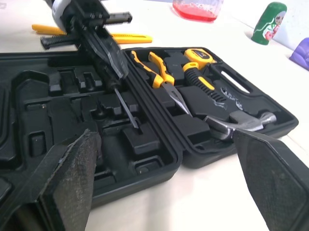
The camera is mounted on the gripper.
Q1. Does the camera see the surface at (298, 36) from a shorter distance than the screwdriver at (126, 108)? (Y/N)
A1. N.

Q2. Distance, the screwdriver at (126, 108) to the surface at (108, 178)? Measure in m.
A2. 0.082 m.

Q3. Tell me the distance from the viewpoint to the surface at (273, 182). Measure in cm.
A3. 6.8 cm.

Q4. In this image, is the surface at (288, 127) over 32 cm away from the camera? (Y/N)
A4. N.

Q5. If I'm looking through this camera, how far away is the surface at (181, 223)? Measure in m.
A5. 0.160 m.

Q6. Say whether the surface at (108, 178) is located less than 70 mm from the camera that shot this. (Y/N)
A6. N.

